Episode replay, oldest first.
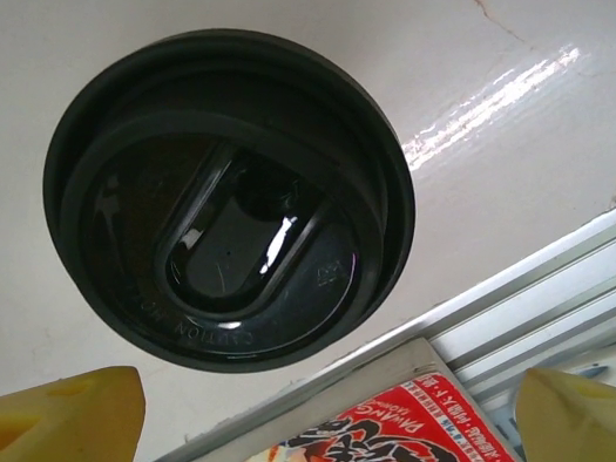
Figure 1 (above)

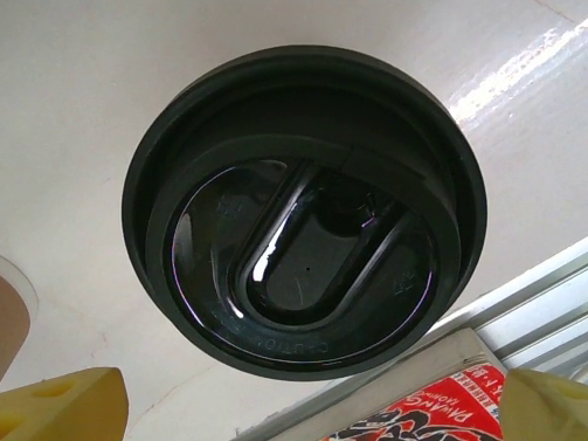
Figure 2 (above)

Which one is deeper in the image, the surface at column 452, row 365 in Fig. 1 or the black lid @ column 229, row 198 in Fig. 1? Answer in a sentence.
As for the black lid @ column 229, row 198 in Fig. 1 and the surface at column 452, row 365 in Fig. 1, the farther away is the surface at column 452, row 365 in Fig. 1.
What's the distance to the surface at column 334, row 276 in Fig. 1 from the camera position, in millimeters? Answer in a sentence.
Measured from the camera, the surface at column 334, row 276 in Fig. 1 is 105mm away.
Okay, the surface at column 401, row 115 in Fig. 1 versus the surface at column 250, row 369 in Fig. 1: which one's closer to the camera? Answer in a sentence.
Of the surface at column 401, row 115 in Fig. 1 and the surface at column 250, row 369 in Fig. 1, the one in front from the camera's view is the surface at column 250, row 369 in Fig. 1.
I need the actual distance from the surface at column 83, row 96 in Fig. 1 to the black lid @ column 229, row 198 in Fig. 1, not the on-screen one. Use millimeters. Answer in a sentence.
The distance separating the surface at column 83, row 96 in Fig. 1 and the black lid @ column 229, row 198 in Fig. 1 is roughly 37mm.
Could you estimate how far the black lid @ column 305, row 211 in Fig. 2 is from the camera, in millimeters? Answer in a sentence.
The black lid @ column 305, row 211 in Fig. 2 is at a depth of 94mm.
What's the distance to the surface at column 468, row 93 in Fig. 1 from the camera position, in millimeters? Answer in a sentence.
The surface at column 468, row 93 in Fig. 1 appears at a camera distance of 186mm.
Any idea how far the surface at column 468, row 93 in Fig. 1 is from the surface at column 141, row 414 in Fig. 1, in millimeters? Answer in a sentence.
Taking depth into account, the surface at column 468, row 93 in Fig. 1 and the surface at column 141, row 414 in Fig. 1 are 165mm apart.
